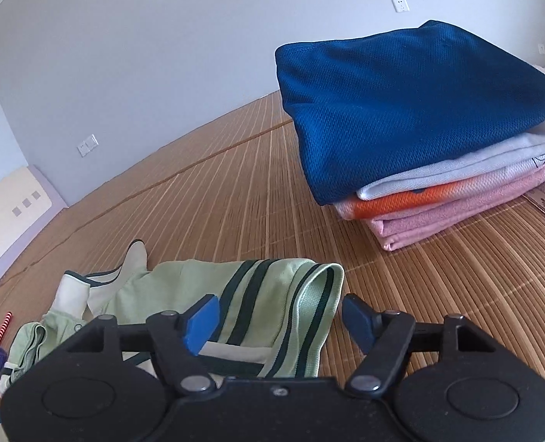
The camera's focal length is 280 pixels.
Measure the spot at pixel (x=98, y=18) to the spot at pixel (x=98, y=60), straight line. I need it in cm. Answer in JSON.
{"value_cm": 29.2}
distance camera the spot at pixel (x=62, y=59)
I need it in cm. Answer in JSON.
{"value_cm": 127.7}
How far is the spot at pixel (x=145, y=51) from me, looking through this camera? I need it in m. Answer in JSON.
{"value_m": 1.326}
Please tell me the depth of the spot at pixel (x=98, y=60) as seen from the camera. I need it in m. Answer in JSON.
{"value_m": 1.324}
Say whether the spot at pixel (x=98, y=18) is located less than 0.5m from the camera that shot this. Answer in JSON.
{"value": false}
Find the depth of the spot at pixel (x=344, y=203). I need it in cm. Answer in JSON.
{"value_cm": 16.9}
